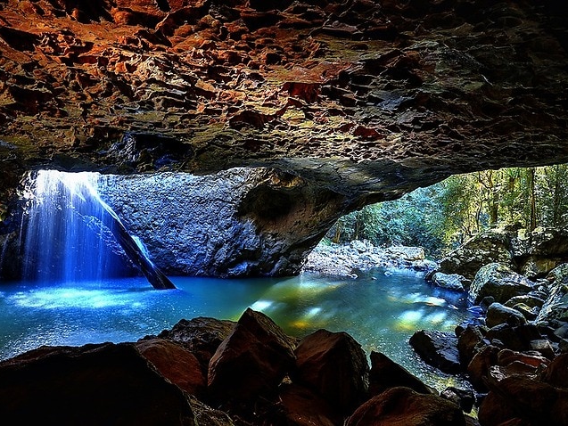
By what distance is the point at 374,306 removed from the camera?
8185 millimetres

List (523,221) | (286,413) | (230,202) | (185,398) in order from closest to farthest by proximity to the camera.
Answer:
(185,398), (286,413), (230,202), (523,221)

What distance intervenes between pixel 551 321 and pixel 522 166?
8.07 feet

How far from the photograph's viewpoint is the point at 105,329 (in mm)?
5463

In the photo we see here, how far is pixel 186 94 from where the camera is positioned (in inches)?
141

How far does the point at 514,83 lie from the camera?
10.4 ft

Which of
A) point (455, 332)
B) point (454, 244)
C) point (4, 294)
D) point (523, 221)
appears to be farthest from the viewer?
point (454, 244)

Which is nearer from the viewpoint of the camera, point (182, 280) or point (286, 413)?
point (286, 413)

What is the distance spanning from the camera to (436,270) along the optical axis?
41.0 ft

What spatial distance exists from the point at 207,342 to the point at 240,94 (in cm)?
243

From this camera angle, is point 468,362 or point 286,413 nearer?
point 286,413

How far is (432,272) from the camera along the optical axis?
12.5m

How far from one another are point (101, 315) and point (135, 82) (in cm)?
475

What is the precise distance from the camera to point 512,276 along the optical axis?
30.4 feet

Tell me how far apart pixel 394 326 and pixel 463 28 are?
5309mm

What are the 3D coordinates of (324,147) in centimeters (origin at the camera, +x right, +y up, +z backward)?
(60, 101, -556)

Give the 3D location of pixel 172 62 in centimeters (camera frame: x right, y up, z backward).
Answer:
(-94, 126, -294)

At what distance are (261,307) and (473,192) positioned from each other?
43.4 feet

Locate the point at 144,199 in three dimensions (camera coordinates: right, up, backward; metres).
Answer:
(-4.38, 0.43, -10.85)

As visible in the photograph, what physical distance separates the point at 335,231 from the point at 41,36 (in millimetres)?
21205

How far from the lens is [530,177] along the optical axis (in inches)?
532

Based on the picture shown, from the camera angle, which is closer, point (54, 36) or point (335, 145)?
point (54, 36)

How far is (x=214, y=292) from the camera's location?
29.3 ft
